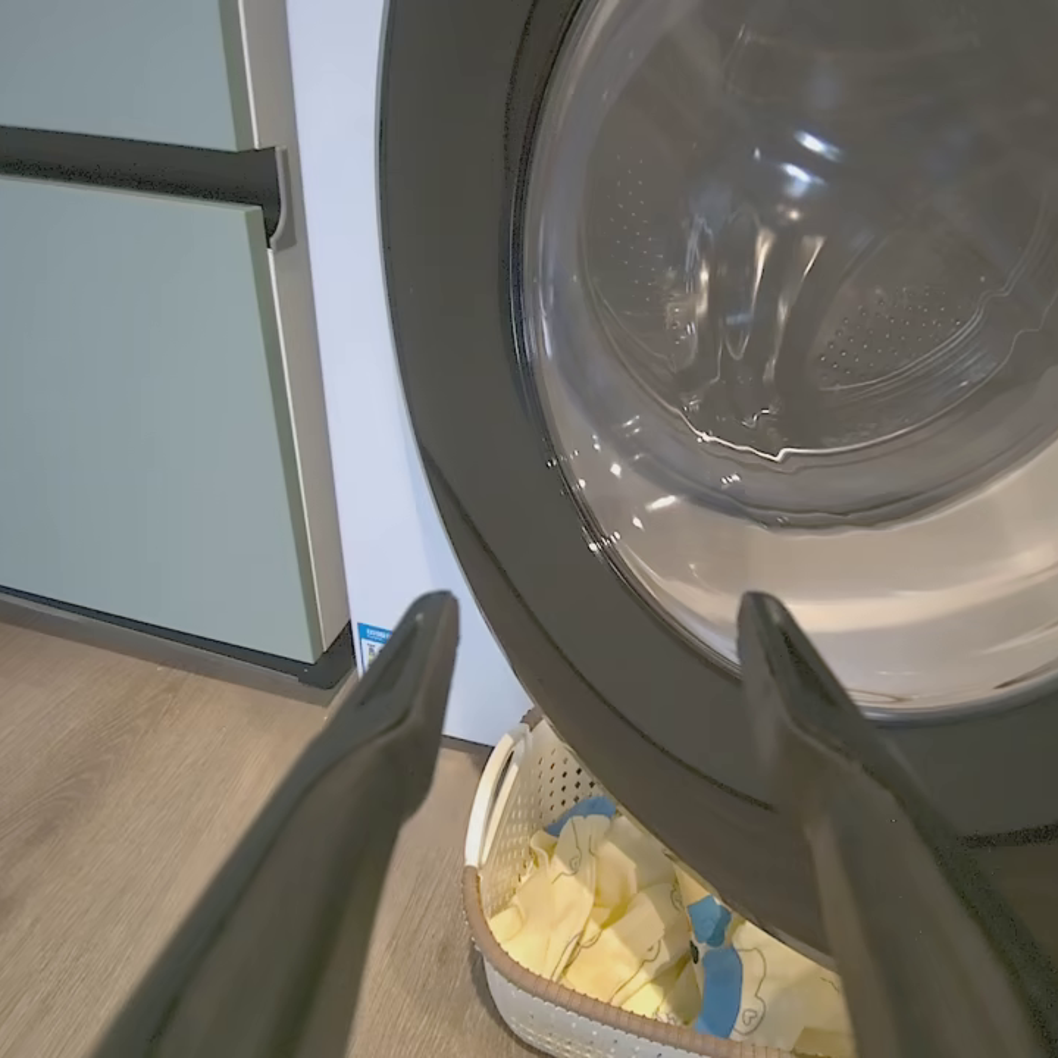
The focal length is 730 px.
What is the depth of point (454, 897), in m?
0.56
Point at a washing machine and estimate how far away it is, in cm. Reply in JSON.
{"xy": [960, 321], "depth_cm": 38.2}
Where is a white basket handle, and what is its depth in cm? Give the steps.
Position in the image: (509, 747)
Edges: (465, 863), (515, 726)
Size in pixels = √((515 - 465)² + (863 - 726)²) = 146 px
Real size ≈ 9.7 cm
Distance from the camera = focal length · real size / size in pixels = 730 · 9.7 / 146 = 48.5 cm
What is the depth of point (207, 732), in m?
0.68
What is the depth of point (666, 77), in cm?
34.9
